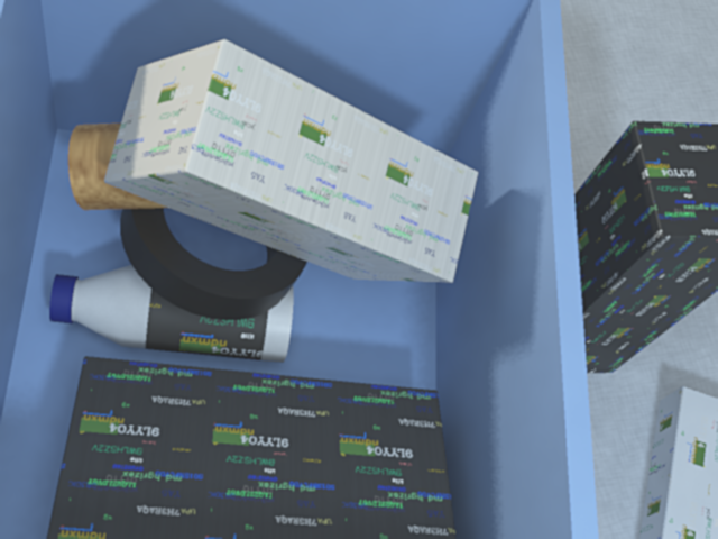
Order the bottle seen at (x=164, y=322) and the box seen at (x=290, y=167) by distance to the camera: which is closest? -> The box
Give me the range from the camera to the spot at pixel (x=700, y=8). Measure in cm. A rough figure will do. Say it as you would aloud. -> Eighty-nine centimetres
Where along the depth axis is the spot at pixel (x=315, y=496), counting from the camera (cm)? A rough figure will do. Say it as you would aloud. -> Fifty-five centimetres
